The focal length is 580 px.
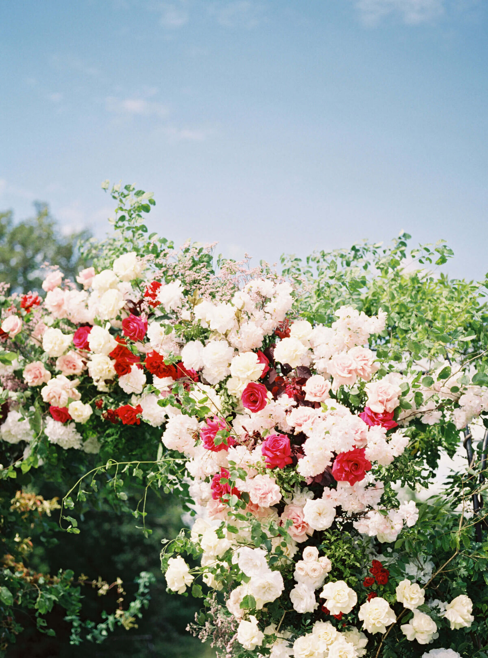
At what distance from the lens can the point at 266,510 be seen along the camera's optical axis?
2.27 m

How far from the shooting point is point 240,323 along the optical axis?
246 cm

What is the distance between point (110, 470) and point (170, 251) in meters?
1.21

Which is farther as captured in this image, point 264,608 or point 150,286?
point 150,286

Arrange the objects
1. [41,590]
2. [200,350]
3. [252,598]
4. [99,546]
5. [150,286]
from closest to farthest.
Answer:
[252,598] → [200,350] → [150,286] → [41,590] → [99,546]

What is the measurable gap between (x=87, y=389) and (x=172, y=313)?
73 centimetres

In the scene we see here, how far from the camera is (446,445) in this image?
320 cm

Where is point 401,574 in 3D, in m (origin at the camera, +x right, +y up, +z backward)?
(0.60, -0.94, -2.21)

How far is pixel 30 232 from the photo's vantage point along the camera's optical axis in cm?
1423

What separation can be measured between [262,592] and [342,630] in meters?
0.40

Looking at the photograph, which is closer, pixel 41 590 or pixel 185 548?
pixel 185 548

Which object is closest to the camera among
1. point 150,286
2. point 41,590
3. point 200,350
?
point 200,350

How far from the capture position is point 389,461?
2.11 metres

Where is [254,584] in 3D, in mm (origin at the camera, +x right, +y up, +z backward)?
(36, -886, -1998)

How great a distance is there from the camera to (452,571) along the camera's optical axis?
7.68ft

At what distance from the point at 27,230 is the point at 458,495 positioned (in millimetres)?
13424

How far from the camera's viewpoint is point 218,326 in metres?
2.40

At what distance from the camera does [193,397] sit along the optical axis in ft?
7.84

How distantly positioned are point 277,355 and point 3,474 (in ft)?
6.28

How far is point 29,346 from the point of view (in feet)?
11.1

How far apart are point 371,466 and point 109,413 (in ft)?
4.91

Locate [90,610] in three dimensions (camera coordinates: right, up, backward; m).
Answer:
(-1.87, -3.43, -7.03)

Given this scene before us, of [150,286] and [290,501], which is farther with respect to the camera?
[150,286]
